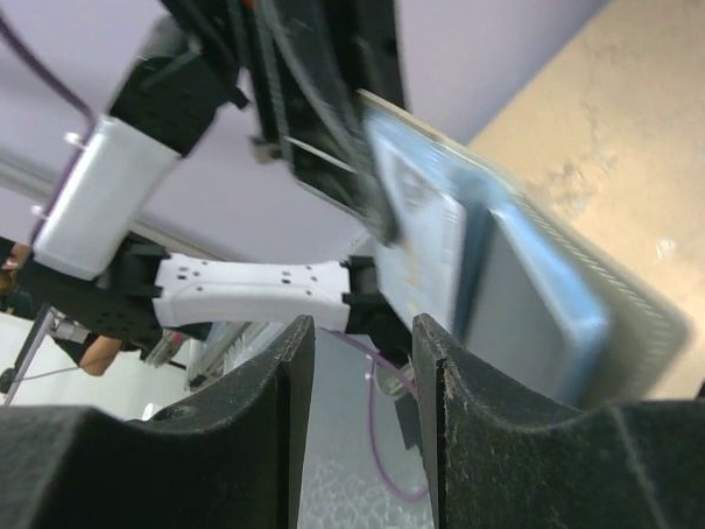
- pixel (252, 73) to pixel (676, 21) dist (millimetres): 513
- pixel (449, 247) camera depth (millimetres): 156
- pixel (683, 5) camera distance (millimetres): 490
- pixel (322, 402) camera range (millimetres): 701
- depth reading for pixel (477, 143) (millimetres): 676
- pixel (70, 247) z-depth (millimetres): 386
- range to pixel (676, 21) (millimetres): 488
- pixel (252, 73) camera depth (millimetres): 221
